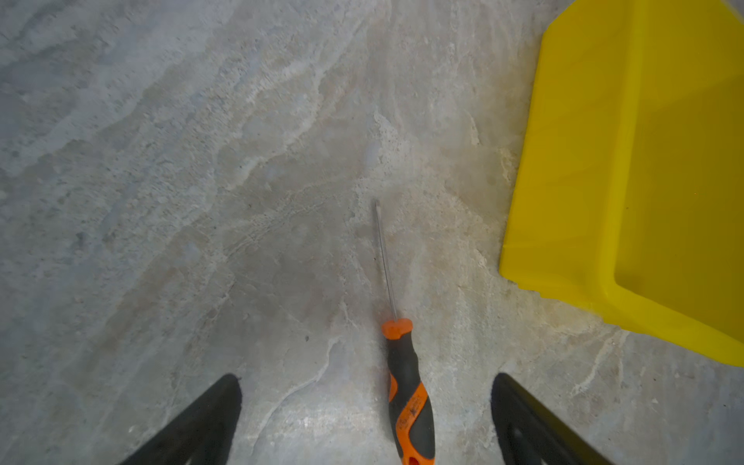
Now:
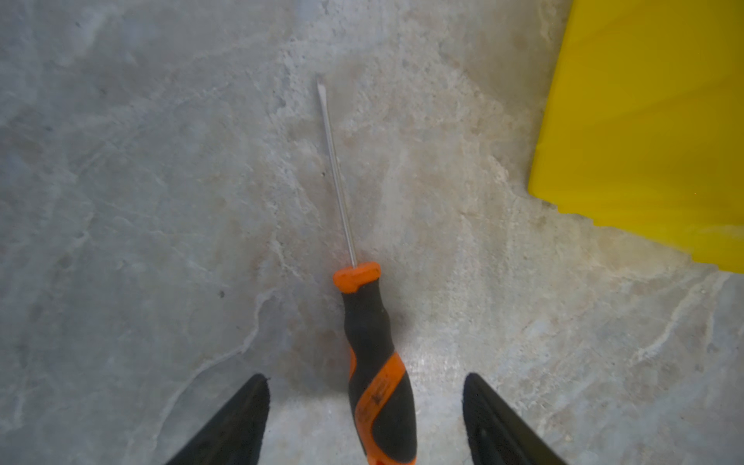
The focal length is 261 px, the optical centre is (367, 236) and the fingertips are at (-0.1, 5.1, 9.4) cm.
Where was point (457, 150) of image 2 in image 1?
[455, 245]
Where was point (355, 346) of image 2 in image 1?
[396, 375]
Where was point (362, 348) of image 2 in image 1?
[402, 376]
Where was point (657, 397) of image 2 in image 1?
[590, 422]
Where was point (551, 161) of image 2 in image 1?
[512, 256]
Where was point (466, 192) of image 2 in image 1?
[461, 272]
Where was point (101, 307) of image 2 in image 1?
[229, 345]
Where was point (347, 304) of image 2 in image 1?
[390, 347]
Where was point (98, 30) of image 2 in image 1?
[251, 170]
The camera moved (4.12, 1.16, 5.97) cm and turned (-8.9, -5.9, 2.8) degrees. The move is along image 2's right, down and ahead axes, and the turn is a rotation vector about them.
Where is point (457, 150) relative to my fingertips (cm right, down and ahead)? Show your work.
In image 1: (455, 245)
Lens distortion: small, but non-square pixels can throw off triangulation
Depth ~ 12.2 cm
Right of the camera ~ 4.2 cm
Down from the camera ~ -3.7 cm
Offset = (right, down, depth) - fingertips = (4.2, -3.7, 12.2) - (-0.1, 5.1, 9.4) = (4.3, -8.8, 2.8) cm
Is that point where the fingertips would close? no
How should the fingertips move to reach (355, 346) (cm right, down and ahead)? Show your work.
In image 1: (396, 375)
Lens distortion: small
Corrected for the turn = (396, 375) rotated by (8.9, 5.9, -2.8) degrees = (426, 326)
Shift in x = 426 - 355 = 71 px
Pixels from centre = 426 - 367 = 59 px
Depth = (focal length * move right - pixels from centre * move ahead) / shift = (261 * 4.12 - 59 * 5.97) / 71 = (1075.32 - 352.23) / 71 = 723.09 / 71 = 10.2 cm
Right of the camera ~ -0.5 cm
Down from the camera ~ 4.1 cm
Offset = (right, down, depth) - fingertips = (-0.5, 4.1, 10.2) - (-0.1, 5.1, 9.4) = (-0.4, -1.0, 0.8) cm
Is that point where the fingertips would close? maybe
